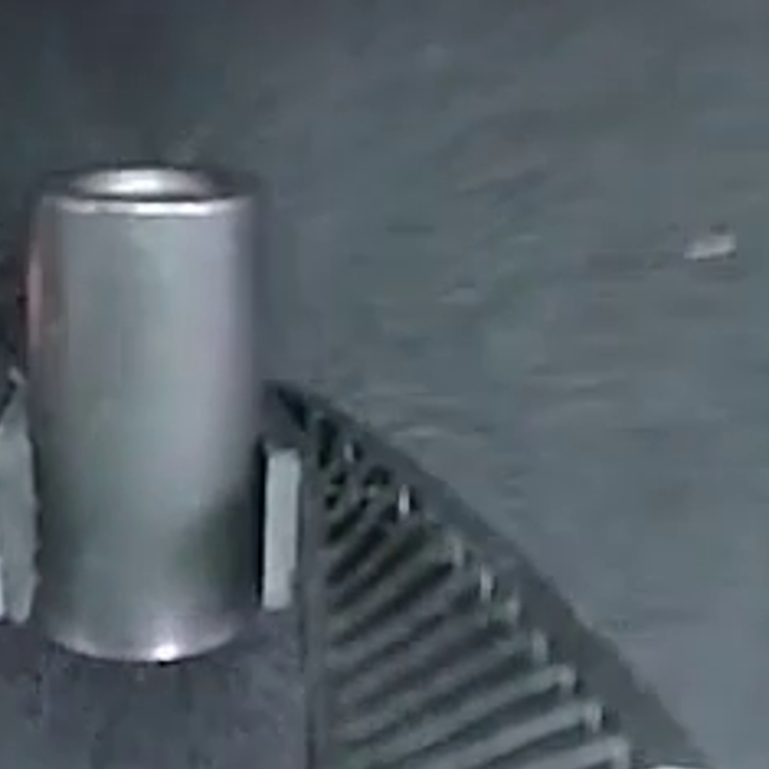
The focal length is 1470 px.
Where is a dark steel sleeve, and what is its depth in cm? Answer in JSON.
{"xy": [142, 260], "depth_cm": 11.8}
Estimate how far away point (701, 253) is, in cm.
15.0
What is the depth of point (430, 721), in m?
0.092
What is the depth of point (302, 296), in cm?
15.0
